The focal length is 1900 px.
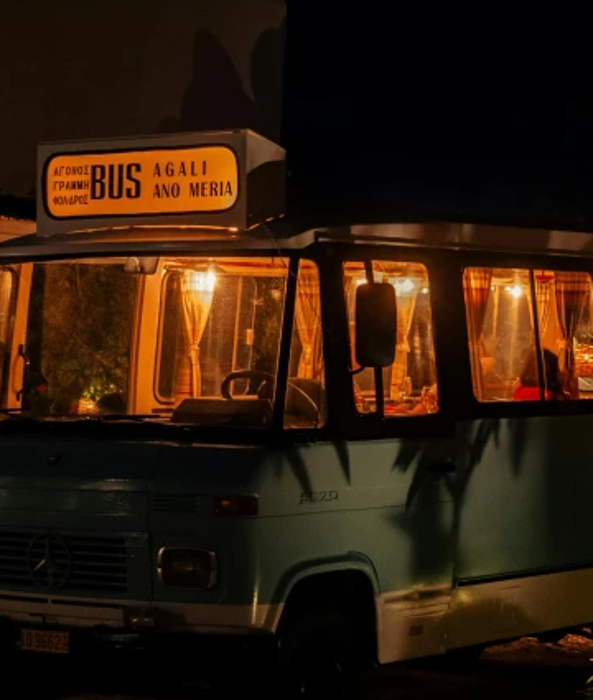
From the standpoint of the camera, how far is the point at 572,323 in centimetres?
1112

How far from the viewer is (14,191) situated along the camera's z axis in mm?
17658

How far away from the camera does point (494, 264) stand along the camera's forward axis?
414 inches

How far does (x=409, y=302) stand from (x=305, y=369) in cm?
99

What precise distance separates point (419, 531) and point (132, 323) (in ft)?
6.04

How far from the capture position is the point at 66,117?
18303mm

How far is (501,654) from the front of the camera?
13292 millimetres

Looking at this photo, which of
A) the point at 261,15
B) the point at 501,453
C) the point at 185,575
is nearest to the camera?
the point at 185,575

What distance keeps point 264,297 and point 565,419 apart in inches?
96.8

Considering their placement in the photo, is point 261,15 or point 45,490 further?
point 261,15

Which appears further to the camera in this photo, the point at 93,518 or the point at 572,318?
the point at 572,318

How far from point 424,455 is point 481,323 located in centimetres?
94

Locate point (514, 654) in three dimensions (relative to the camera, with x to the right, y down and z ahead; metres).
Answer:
(1.54, 2.15, 13.27)

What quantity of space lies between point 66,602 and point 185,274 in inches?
73.0

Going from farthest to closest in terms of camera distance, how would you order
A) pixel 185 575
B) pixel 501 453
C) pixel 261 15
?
pixel 261 15 → pixel 501 453 → pixel 185 575

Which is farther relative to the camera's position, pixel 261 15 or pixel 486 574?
pixel 261 15

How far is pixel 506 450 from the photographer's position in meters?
10.5

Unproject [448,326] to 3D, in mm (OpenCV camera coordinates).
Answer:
(815, -124, 10132)

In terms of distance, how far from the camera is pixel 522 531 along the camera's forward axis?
10643mm

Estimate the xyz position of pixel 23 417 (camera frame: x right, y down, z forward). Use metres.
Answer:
(-1.40, 0.35, 9.80)

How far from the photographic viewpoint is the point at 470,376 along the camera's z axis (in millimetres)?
10246

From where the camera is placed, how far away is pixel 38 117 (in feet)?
59.2

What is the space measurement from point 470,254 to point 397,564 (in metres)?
1.80
